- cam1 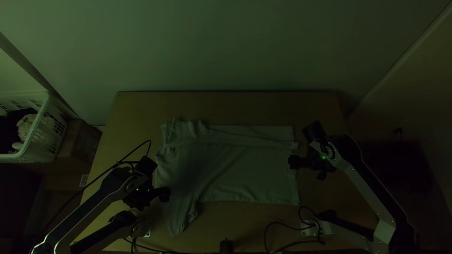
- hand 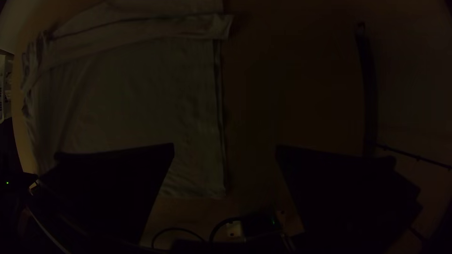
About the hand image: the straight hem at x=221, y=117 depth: 23.1 cm.
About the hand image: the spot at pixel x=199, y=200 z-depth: 23.7 cm.
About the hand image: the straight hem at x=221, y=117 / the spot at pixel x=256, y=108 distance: 5.3 cm.
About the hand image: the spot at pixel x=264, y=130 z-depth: 23.7 cm.
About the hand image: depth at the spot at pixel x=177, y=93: 22.5 cm.
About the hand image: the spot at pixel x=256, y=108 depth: 23.4 cm.
